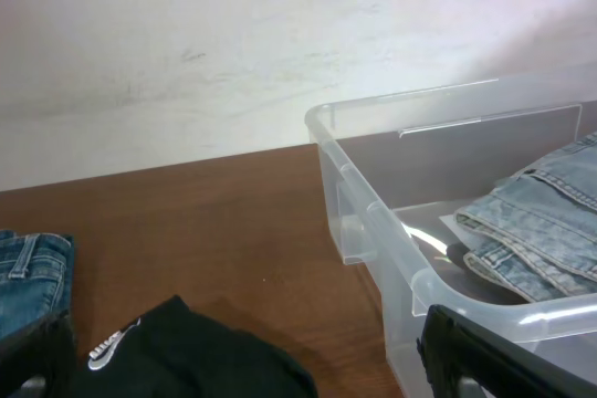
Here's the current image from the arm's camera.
[request] does the light jeans at (545,231) fall within 0.2 m of gripper tips
[reply] nope
